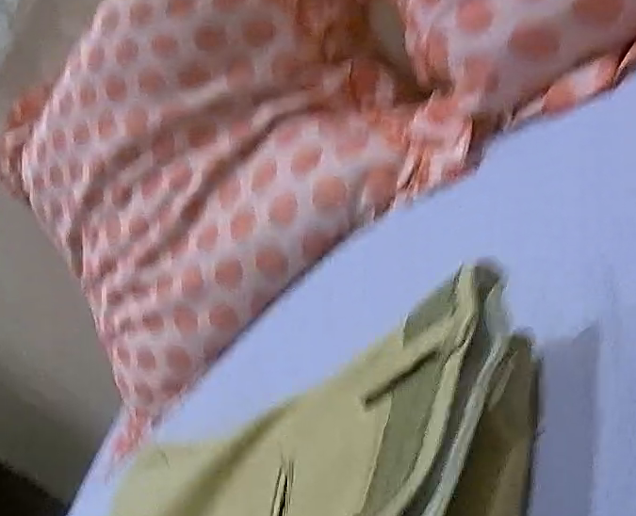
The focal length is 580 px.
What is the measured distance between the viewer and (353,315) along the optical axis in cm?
33.3

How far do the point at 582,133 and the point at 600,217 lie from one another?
3.48 inches

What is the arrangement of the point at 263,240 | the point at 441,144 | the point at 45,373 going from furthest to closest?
the point at 45,373 → the point at 263,240 → the point at 441,144

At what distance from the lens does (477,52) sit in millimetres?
336

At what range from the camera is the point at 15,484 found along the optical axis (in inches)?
35.70

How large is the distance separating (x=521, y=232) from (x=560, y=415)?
11.7 cm

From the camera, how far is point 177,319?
521mm

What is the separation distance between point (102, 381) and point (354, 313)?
2.474ft

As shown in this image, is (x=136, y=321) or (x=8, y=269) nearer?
(x=136, y=321)

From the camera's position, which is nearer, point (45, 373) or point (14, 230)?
point (14, 230)

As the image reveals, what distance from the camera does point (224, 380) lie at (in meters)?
0.45

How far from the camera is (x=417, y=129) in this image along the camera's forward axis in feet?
1.40

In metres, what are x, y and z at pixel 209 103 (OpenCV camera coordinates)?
(-0.101, -0.145, 0.518)

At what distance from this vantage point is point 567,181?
10.01 inches

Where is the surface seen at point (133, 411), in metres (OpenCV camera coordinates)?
(-0.204, 0.156, 0.595)

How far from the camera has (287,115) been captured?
1.665 feet

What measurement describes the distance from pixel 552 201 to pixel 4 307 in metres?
0.92

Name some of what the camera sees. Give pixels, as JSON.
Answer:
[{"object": "pants", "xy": [318, 510]}]
